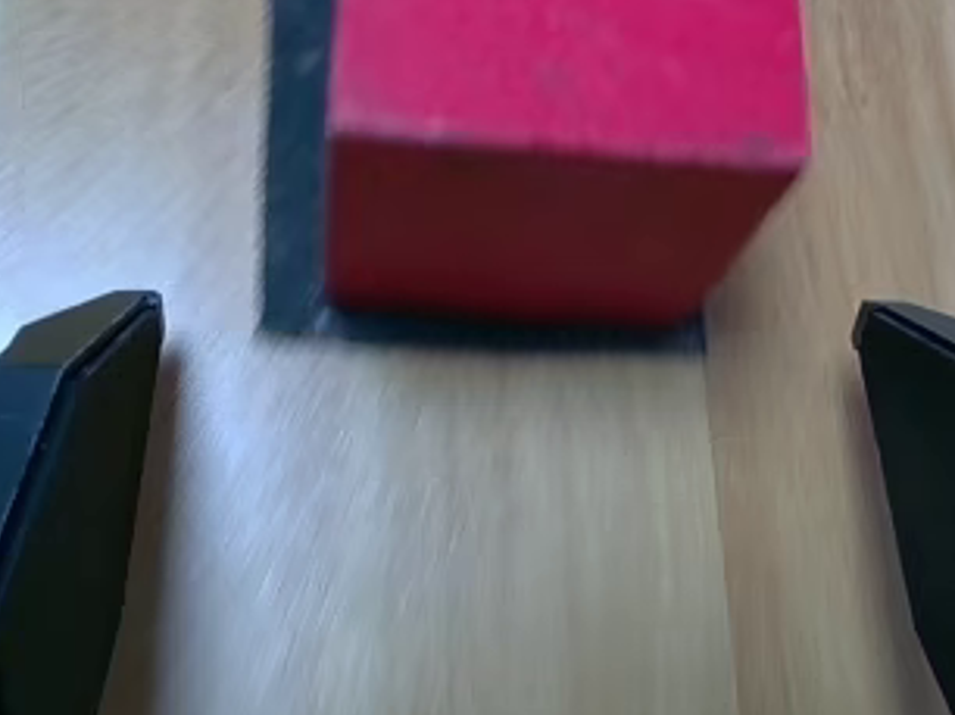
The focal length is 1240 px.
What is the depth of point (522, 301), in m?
0.133
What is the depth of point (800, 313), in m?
0.142
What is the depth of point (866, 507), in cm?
13.4
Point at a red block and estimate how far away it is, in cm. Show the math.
Position in the image: (569, 35)
Edges: (336, 26), (806, 63)
Span in pixels = sqrt((806 - 336)^2 + (63 - 26)^2) = 471 px
Actual span: about 4.1 cm
Depth = focal length * actual span / span in pixels = 1240 * 4.1 / 471 = 10.8 cm
